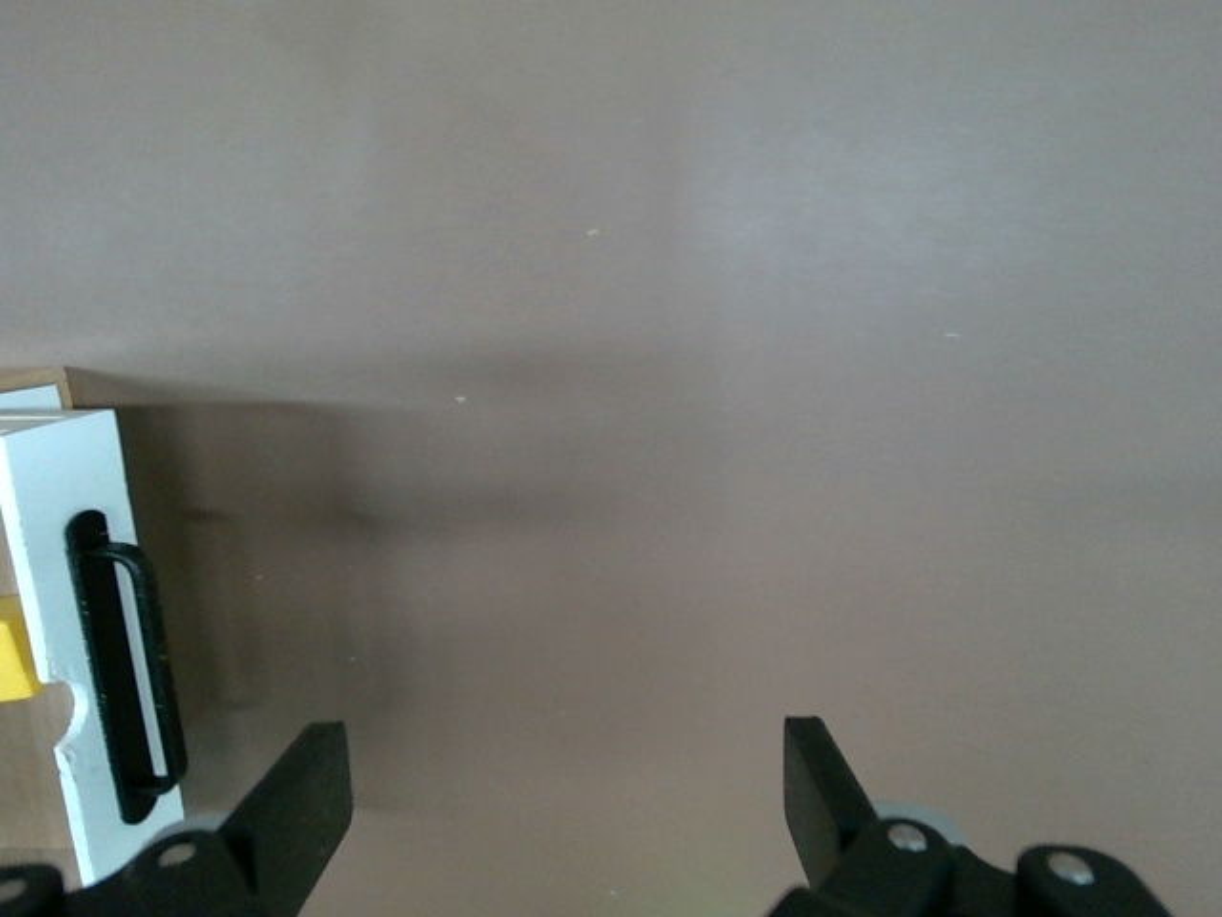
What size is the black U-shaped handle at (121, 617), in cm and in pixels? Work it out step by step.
True size ≈ 18.1 cm
Opposite edges: (100, 512), (157, 795)
Size in pixels = √((157 - 100)² + (795 - 512)²) = 289 px
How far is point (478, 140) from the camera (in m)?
0.50
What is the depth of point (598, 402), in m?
0.53
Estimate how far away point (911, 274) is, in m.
0.49
